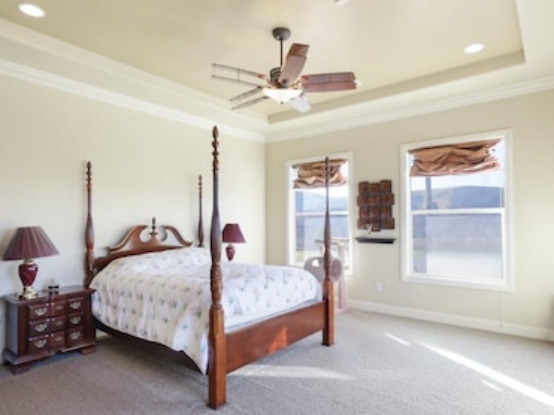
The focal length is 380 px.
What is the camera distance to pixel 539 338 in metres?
3.90

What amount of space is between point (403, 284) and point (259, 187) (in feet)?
9.14

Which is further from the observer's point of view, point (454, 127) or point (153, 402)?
point (454, 127)

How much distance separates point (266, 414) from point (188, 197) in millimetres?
3311

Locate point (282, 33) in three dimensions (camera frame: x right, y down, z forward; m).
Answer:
(0.05, -1.48, 3.28)

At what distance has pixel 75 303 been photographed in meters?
3.61

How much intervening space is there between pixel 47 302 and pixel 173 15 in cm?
269

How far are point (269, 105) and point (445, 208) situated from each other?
8.82ft

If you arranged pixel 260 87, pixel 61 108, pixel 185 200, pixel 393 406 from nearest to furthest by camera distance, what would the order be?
pixel 393 406 < pixel 260 87 < pixel 61 108 < pixel 185 200

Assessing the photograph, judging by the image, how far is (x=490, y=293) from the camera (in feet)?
14.0

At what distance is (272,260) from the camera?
6.33m

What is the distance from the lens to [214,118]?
545cm

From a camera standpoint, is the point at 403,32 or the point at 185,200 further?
the point at 185,200

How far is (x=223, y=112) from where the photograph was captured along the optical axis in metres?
5.29

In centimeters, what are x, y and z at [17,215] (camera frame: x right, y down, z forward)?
(-247, 8, 366)

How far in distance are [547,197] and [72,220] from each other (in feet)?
16.5

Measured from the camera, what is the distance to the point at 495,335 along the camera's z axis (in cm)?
407

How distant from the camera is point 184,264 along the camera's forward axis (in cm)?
425

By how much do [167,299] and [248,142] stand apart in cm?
362

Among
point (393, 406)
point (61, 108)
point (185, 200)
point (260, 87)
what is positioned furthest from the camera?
point (185, 200)

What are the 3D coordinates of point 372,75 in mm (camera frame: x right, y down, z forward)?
(1072, -1471, 4268)

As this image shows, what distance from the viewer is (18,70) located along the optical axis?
12.1ft

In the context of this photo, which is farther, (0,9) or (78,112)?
(78,112)
